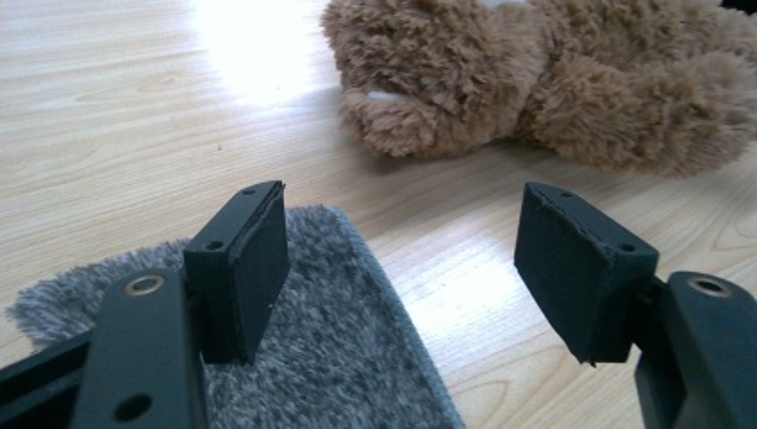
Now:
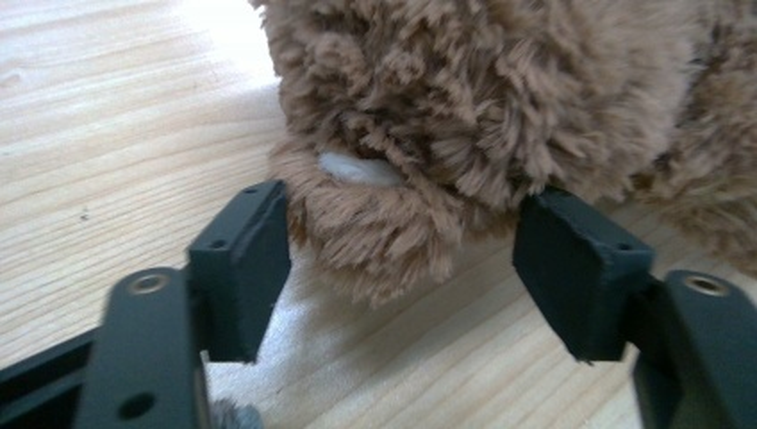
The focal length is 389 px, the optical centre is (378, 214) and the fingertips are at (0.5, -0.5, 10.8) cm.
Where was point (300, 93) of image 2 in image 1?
[360, 64]
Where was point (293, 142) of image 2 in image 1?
[354, 89]
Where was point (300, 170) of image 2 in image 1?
[358, 98]
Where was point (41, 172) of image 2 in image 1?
[194, 125]
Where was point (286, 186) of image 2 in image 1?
[348, 112]
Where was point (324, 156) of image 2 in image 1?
[370, 93]
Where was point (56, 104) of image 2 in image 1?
[197, 94]
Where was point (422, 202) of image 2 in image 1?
[416, 105]
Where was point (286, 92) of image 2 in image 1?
[354, 64]
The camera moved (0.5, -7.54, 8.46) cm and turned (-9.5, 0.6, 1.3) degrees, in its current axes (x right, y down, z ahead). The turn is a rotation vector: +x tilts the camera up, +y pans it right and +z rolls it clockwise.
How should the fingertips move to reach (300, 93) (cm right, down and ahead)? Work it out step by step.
Same point in image 1: (360, 64)
Lens distortion: small
Without the rotation = (360, 64) rotated by (9.5, -0.6, -1.3) degrees = (350, -15)
Parallax in y = -15 - 93 = -108 px
Pixels from centre = -15 - 214 = -229 px
Depth = (focal length × move down - pixels from centre × move ahead) / parallax = (389 × (-7.54) - (-229) × 8.46) / (-108) = (-2933.06 - (-1937.34)) / (-108) = -995.72 / (-108) = 9.2 cm
Right of the camera = (x - centre x) × depth / focal length = (300 - 378) × 9.2 / 389 = -1.8 cm
Down from the camera = (y - centre y) × depth / focal length = (93 - 214) × 9.2 / 389 = -2.9 cm
From the fingertips = (right, down, depth) - fingertips = (-1.8, -2.9, 9.2) - (0.5, -0.5, 10.8) = (-2.3, -2.4, -1.6) cm
Between the fingers? no
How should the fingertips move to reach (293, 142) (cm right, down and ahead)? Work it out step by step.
Same point in image 1: (354, 89)
Lens distortion: small
Without the rotation = (354, 89) rotated by (9.5, -0.6, -1.3) degrees = (344, 14)
Parallax in y = 14 - 142 = -128 px
Pixels from centre = 14 - 214 = -200 px
Depth = (focal length × move down - pixels from centre × move ahead) / parallax = (389 × (-7.54) - (-200) × 8.46) / (-128) = (-2933.06 - (-1692)) / (-128) = -1241.06 / (-128) = 9.7 cm
Right of the camera = (x - centre x) × depth / focal length = (293 - 378) × 9.7 / 389 = -2.1 cm
Down from the camera = (y - centre y) × depth / focal length = (142 - 214) × 9.7 / 389 = -1.8 cm
From the fingertips = (right, down, depth) - fingertips = (-2.1, -1.8, 9.7) - (0.5, -0.5, 10.8) = (-2.6, -1.3, -1.1) cm
Between the fingers? maybe
